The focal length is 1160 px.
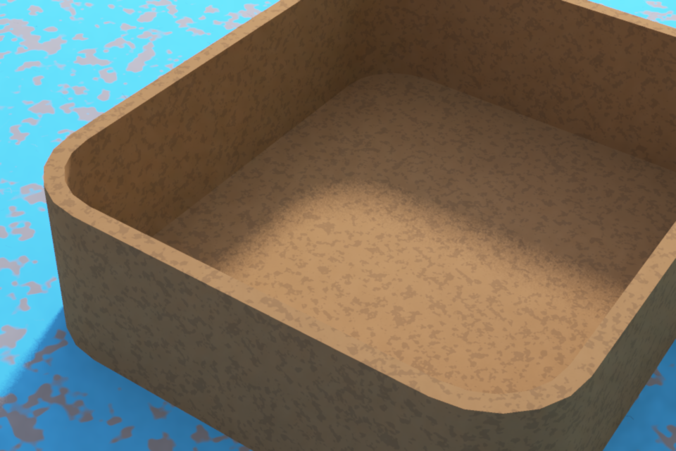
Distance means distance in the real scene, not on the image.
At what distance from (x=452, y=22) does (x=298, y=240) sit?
0.485ft

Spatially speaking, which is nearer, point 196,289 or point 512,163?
point 196,289

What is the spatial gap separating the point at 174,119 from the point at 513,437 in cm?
20.5

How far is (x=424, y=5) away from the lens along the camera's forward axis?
0.569m

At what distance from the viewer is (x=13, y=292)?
18.26 inches

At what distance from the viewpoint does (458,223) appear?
1.647ft

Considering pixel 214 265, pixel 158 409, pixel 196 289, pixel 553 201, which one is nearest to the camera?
pixel 196 289

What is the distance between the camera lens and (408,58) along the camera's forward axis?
590 millimetres

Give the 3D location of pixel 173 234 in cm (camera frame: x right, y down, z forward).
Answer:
(-6.9, 0.4, 49.0)

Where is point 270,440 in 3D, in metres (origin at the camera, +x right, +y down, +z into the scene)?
(-0.023, 0.073, 0.395)

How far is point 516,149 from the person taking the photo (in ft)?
1.794

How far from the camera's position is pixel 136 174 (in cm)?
46.2

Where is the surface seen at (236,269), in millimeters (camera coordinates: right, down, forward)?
(-41, 18, 474)

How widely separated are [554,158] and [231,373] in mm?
221

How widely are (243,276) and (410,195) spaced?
0.090 meters

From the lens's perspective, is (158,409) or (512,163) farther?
(512,163)

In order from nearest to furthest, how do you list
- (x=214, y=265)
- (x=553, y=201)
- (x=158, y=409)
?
(x=158, y=409) → (x=214, y=265) → (x=553, y=201)

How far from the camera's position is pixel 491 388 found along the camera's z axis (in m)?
0.427

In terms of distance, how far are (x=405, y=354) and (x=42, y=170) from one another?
19.6 centimetres

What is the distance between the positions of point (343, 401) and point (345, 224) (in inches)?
5.91

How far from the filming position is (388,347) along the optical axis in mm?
442

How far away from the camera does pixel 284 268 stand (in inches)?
18.72

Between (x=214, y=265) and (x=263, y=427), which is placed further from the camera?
(x=214, y=265)
